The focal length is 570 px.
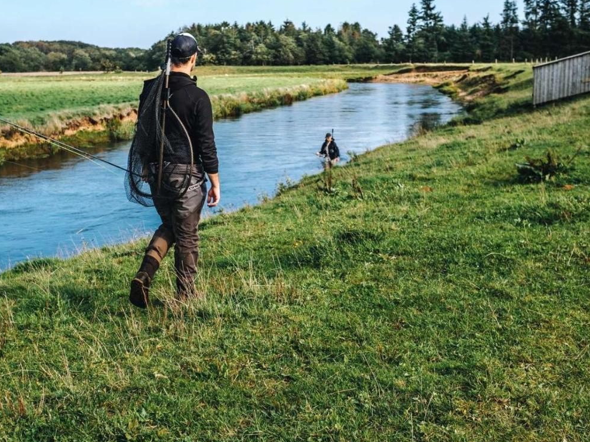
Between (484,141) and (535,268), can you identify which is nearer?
(535,268)

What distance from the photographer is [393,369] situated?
4426 mm

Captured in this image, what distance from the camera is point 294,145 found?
26.6 metres

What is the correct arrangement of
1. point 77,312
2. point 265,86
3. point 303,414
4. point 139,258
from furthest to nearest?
1. point 265,86
2. point 139,258
3. point 77,312
4. point 303,414

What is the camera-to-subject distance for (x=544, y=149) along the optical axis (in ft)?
45.1

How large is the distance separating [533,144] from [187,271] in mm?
11465

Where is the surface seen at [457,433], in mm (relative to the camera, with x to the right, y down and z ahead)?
(1025, 1346, 3667)

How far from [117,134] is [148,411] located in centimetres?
2942

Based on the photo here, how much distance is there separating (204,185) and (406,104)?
4219cm

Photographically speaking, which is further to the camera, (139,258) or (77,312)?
(139,258)

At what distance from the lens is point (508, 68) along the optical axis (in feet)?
185

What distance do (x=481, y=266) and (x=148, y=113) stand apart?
395 cm

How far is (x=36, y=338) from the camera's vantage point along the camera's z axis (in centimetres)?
533

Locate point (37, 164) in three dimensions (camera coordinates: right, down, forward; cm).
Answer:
(-1125, -248, 2456)

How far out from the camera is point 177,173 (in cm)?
547

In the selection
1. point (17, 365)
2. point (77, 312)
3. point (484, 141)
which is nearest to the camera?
point (17, 365)

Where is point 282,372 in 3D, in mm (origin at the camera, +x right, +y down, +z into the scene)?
(-101, 1180, 4455)

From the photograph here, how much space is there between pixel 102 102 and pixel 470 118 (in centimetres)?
2562

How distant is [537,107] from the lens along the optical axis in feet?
77.4

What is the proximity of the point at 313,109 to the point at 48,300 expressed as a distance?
4073 centimetres

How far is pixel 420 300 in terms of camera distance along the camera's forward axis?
573 centimetres

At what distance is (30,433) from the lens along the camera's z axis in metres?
3.73

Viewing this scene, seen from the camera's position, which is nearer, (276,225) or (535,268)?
(535,268)
